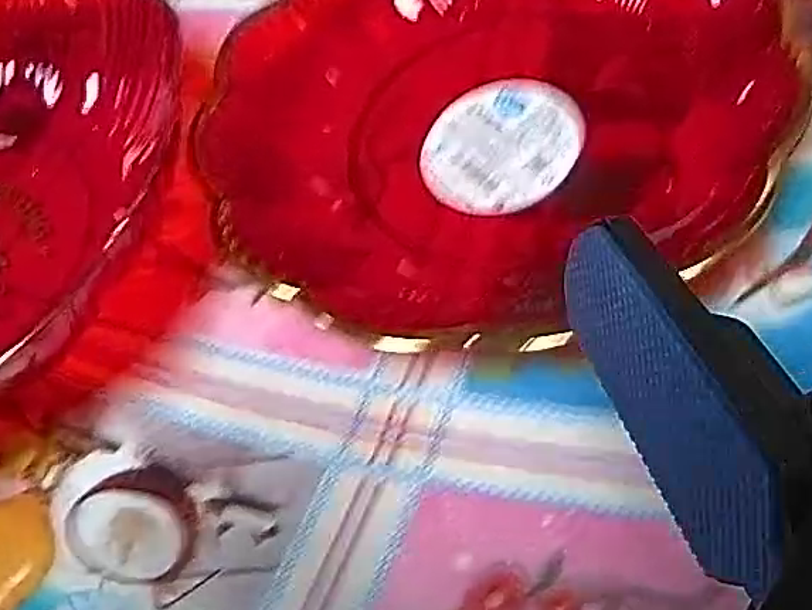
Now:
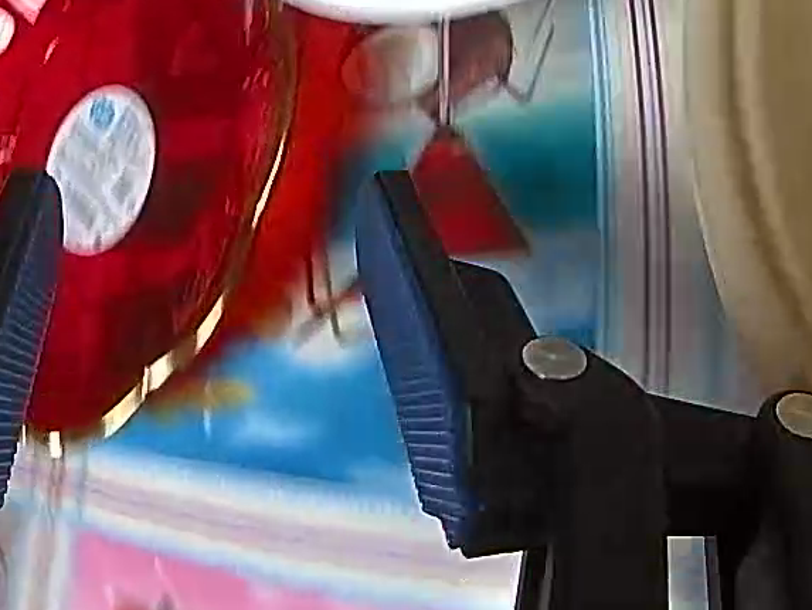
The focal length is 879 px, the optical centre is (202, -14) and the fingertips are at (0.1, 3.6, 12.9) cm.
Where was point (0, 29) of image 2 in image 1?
[411, 8]
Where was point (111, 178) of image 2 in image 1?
[521, 156]
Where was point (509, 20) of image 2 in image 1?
out of view
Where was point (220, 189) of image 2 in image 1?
[653, 183]
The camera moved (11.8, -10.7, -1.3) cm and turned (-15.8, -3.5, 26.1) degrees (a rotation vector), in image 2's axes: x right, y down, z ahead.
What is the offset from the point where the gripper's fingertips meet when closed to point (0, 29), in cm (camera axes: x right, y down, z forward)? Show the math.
Same point in image 1: (411, 8)
Lens distortion: small
With the camera's turn undone = (411, 8) rotated by (15.8, 3.5, -26.1) degrees = (409, -347)
Parallax in x = 409 − 0 = 409 px
Pixels from centre = 409 − 202 = 207 px
Depth = (focal length × move right − pixels from centre × move ahead) / parallax = (879 × 11.8 − 207 × (-1.3)) / 409 = (10372.2 − (-269.1)) / 409 = 10641.3 / 409 = 26.0 cm
Right of the camera ≈ -6.2 cm
Down from the camera ≈ 1.3 cm
From the fingertips = (right, down, depth) − fingertips = (-6.2, 1.3, 26.0) − (0.1, 3.6, 12.9) = (-6.3, -2.3, 13.1) cm
Would the fingertips close on that exact spot? no
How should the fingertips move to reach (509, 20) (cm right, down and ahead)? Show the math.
Same point in image 1: out of view, so can't triangulate
Estimated depth ≈ 16.7 cm
Right of the camera ≈ 6.1 cm
Down from the camera ≈ 0.7 cm
From the fingertips = (right, down, depth) − fingertips = (6.1, 0.7, 16.7) − (0.1, 3.6, 12.9) = (6.0, -2.9, 3.8) cm
Would the fingertips close on that exact spot? no
